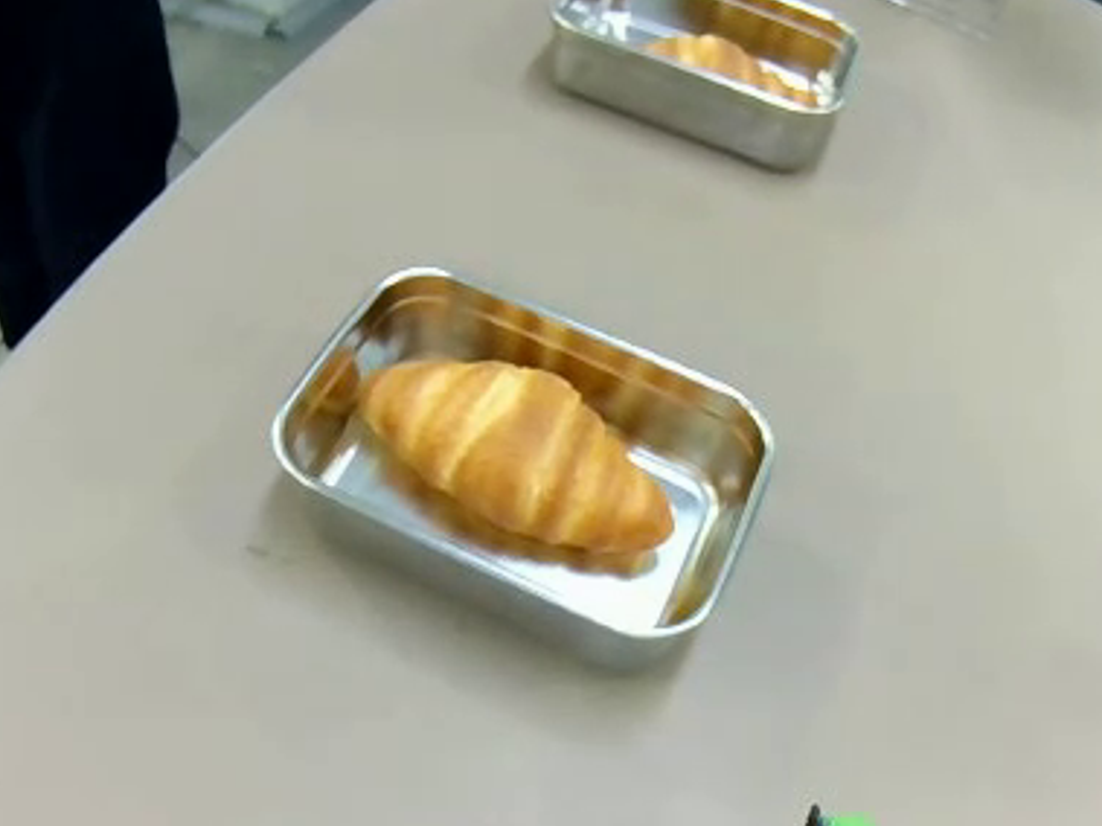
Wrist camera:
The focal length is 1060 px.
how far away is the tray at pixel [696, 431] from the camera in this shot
about 45.2 centimeters

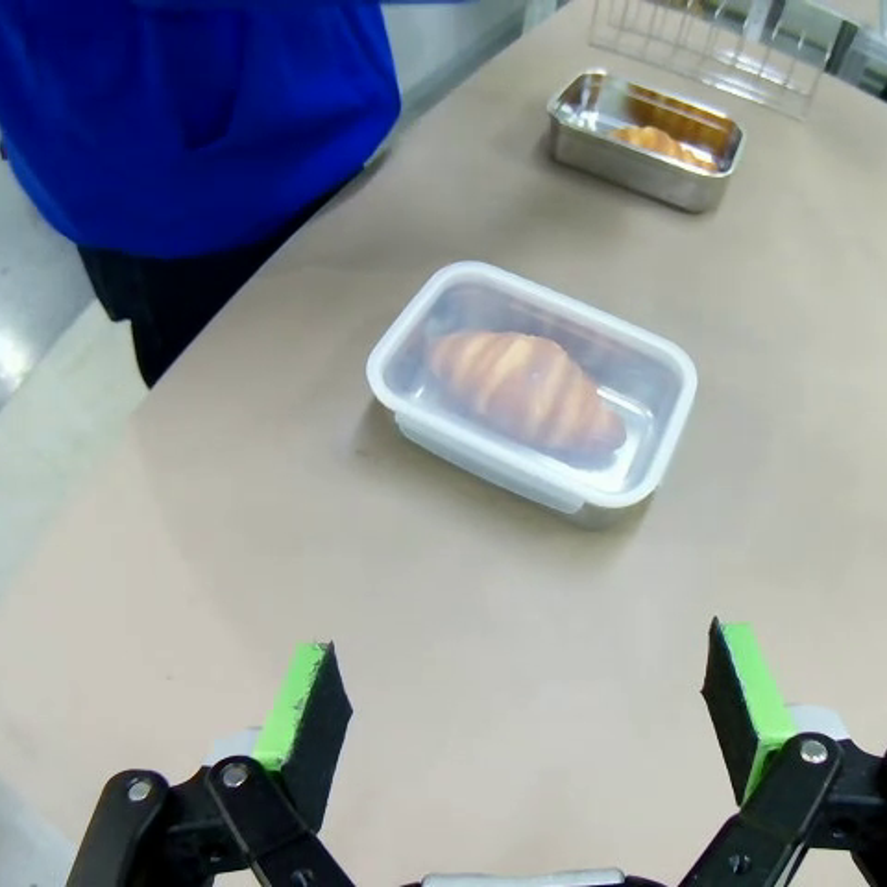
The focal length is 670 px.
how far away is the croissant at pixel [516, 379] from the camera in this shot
about 43.0 centimeters

